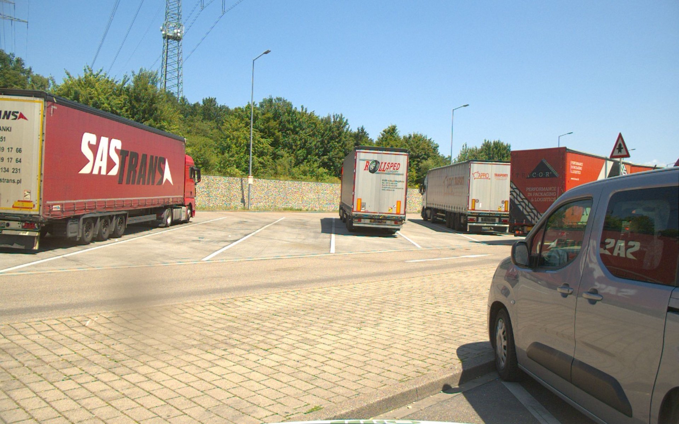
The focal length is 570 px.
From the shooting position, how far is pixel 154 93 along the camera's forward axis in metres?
44.6

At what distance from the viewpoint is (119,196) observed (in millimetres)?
19738

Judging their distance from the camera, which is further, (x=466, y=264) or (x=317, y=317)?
(x=466, y=264)

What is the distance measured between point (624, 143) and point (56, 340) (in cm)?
1619

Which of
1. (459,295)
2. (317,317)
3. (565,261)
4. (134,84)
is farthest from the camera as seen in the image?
(134,84)

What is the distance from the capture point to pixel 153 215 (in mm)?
23666

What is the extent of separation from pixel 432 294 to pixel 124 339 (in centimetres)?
502

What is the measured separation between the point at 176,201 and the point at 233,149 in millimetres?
24018

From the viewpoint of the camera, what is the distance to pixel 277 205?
5072 cm

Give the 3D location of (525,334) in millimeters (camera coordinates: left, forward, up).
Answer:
(-1549, 4896, -1031)

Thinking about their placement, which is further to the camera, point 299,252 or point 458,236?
point 458,236

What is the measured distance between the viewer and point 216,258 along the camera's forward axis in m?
16.1

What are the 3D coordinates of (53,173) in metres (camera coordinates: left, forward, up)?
(7.71, 15.09, 0.88)

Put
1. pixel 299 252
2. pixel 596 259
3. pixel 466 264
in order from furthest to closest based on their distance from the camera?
pixel 299 252
pixel 466 264
pixel 596 259

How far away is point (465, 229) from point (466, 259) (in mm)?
19513

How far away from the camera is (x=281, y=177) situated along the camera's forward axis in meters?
53.5

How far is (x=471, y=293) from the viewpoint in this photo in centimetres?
960

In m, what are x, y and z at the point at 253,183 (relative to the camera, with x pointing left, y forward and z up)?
(7.87, 49.08, 2.03)

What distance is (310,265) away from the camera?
47.8 ft

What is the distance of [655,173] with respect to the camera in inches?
130

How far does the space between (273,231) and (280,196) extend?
80.8ft

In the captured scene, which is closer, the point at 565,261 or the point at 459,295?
the point at 565,261

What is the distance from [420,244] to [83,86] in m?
31.3
